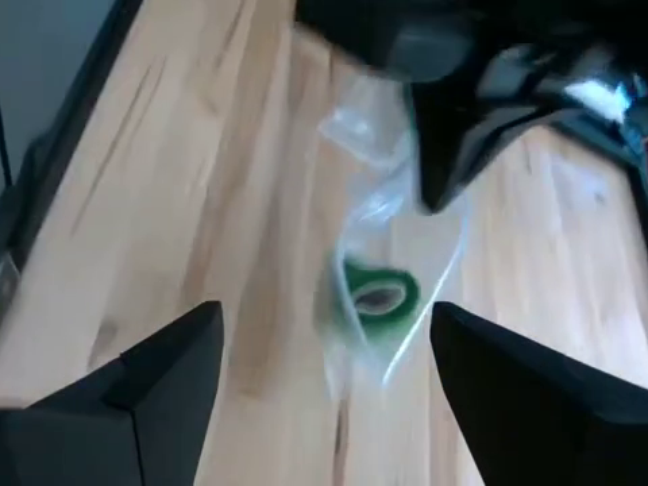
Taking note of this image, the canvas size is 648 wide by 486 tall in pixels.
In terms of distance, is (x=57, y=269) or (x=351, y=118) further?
(x=351, y=118)

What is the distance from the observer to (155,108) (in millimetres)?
341

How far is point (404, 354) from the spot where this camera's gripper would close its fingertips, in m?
0.286

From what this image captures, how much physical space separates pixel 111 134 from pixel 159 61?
88 millimetres

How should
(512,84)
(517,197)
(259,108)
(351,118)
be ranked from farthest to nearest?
(517,197), (351,118), (259,108), (512,84)

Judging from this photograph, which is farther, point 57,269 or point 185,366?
point 57,269

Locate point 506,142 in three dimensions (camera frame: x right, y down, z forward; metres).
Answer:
(0.084, -0.046, 0.208)

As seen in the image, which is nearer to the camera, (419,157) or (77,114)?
(419,157)

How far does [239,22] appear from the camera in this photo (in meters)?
0.424

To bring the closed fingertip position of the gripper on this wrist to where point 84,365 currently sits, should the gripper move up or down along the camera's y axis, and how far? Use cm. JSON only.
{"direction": "down", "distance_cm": 5.5}

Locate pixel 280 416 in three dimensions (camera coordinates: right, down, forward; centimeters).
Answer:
(-3.1, 12.1, 30.2)

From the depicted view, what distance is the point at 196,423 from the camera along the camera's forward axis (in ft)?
0.274

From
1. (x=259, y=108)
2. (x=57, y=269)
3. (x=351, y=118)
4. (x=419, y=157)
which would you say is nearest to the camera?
(x=419, y=157)

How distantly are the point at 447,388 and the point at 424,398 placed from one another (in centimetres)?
29.3

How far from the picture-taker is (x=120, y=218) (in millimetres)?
295

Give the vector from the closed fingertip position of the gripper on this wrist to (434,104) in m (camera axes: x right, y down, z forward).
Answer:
(0.046, -0.080, 0.086)

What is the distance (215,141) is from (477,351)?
0.317 meters

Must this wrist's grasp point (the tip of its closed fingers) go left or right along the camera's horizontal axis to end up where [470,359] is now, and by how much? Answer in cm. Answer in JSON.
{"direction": "right", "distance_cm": 2.7}

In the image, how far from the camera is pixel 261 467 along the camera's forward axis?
0.283 metres

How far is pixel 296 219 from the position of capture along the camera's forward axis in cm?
37.2

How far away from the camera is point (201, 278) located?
310mm

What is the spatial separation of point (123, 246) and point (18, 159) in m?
0.094

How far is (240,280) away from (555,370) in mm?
272

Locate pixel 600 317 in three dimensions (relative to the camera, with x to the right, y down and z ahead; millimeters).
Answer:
(326, 89, 542)

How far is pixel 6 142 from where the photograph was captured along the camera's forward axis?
0.942 ft

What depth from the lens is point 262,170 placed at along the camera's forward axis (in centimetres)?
37.2

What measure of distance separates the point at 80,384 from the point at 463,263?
1.418 ft
